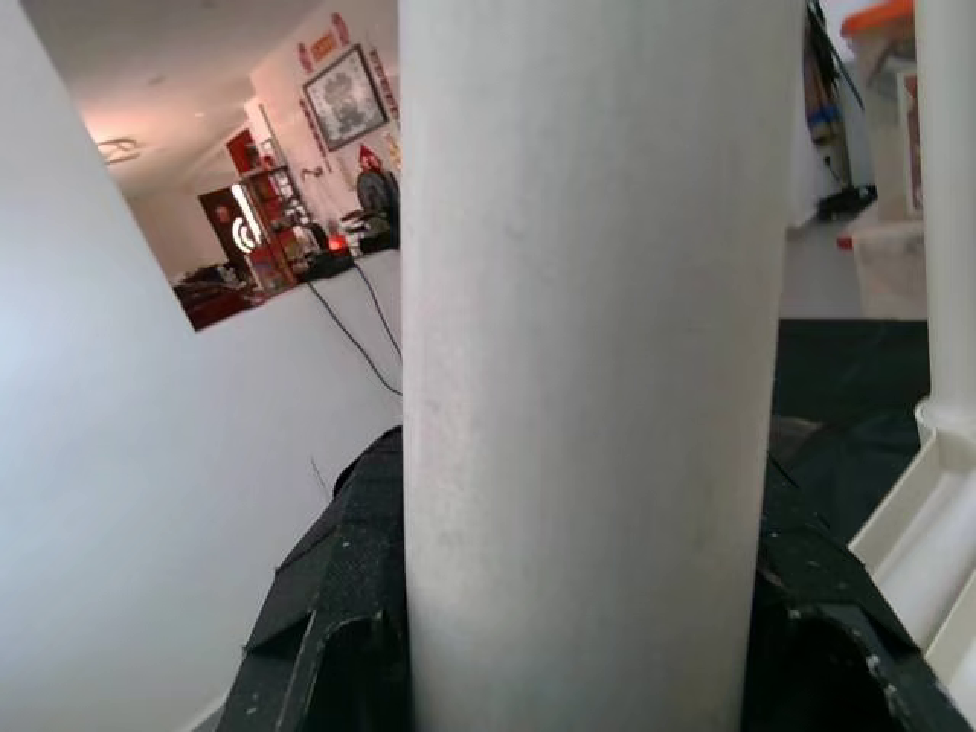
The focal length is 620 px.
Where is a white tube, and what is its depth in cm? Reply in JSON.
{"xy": [554, 339], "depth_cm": 5.4}
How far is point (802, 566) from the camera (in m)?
0.06
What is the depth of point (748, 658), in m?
0.06
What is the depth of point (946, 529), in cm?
35.2
